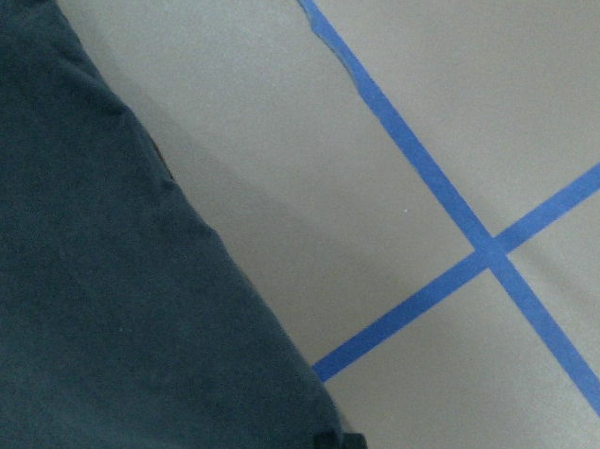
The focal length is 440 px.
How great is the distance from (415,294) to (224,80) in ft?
0.48

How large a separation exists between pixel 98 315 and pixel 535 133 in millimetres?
226

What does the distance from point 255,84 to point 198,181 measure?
0.06 meters

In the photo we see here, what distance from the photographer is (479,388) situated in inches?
8.16

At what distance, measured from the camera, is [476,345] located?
8.21 inches

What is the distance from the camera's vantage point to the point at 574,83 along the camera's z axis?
0.695ft

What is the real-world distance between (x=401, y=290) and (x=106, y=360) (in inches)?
5.60

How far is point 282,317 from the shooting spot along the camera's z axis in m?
0.22

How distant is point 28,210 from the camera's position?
215 millimetres

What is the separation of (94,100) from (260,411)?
0.17 m

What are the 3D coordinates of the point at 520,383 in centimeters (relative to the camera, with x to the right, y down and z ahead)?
(10.4, 7.5, 20.6)

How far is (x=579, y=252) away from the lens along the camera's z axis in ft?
0.68

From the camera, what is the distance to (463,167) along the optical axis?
21.4cm

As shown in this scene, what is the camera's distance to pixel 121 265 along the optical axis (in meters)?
0.21

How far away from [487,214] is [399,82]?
0.08m

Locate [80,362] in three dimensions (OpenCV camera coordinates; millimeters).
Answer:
(-101, 64, 202)

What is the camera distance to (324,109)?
222mm

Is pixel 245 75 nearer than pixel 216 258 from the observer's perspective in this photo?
No

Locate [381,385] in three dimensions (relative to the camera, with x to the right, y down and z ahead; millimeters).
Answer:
(40, 78, 212)
